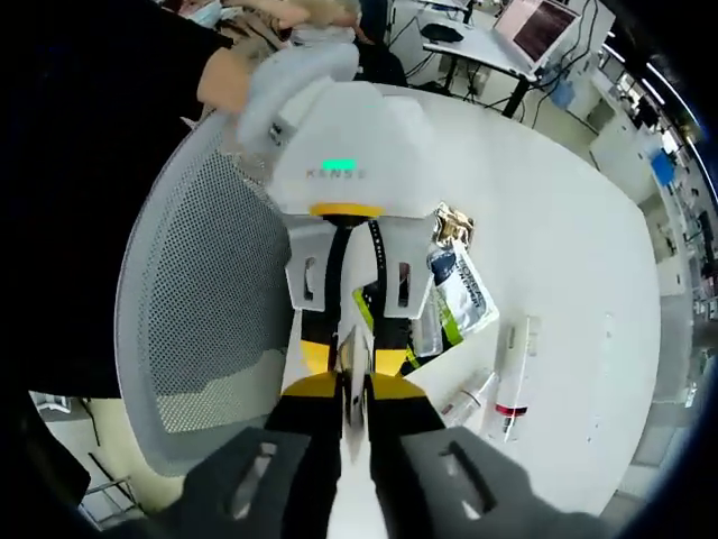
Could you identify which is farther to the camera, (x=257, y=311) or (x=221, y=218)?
(x=257, y=311)

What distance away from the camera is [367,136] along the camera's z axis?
0.064 meters

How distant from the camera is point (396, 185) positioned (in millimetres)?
67

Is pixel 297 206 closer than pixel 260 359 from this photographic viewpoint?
Yes

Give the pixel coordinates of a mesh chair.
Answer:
(190, 314)

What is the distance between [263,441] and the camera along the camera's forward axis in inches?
1.95

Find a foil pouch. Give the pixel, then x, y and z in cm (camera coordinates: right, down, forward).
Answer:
(460, 294), at (12.9, 3.2, 27.5)

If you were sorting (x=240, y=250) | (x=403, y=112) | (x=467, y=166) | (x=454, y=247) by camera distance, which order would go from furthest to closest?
(x=467, y=166), (x=454, y=247), (x=240, y=250), (x=403, y=112)

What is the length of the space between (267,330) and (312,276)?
8.48 inches

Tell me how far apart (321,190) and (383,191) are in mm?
18

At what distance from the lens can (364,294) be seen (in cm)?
27.6

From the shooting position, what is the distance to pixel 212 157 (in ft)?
0.635

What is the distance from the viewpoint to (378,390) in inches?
3.52

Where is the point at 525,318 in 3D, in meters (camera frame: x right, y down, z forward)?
(0.212, 0.062, 0.239)

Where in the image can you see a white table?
(561, 225)

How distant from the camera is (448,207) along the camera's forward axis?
1.023 ft

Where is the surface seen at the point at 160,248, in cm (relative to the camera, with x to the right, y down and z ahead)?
(-17.4, -1.8, 15.6)

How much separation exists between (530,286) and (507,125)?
379 mm

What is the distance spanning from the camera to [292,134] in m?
0.066
